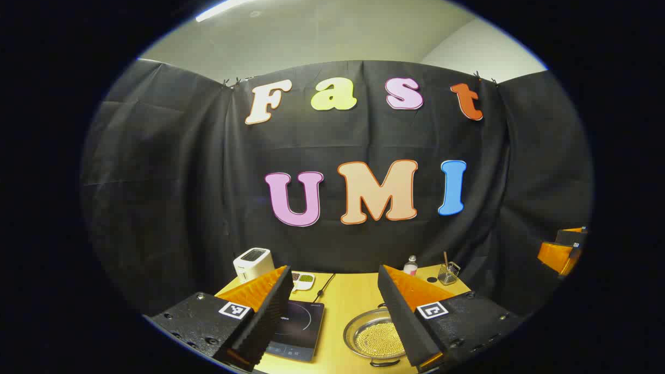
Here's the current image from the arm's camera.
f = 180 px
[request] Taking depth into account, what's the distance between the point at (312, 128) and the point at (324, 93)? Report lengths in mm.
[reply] 222 mm
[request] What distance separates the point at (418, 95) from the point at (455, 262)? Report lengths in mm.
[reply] 1023 mm
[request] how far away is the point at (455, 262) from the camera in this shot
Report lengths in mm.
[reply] 691 mm
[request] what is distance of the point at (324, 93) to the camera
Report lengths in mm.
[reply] 728 mm
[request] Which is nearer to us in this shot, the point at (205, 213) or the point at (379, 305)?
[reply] the point at (379, 305)
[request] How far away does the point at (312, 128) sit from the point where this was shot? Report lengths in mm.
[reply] 751 mm
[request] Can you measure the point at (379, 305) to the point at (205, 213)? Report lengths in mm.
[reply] 963 mm
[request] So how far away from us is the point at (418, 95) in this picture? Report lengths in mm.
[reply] 664 mm
